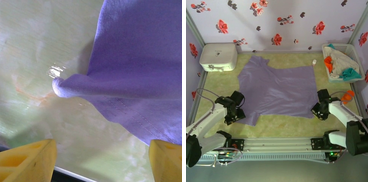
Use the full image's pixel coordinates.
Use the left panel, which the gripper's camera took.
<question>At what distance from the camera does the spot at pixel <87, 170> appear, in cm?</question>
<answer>17.2</answer>
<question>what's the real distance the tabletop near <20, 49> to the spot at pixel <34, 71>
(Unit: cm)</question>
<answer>2.0</answer>
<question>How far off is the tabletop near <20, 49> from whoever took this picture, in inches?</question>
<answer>4.9</answer>
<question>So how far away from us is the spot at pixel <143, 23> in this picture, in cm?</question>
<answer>10.6</answer>
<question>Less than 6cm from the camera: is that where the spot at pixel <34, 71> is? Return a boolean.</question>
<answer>false</answer>
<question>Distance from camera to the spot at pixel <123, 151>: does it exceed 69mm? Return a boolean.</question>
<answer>true</answer>
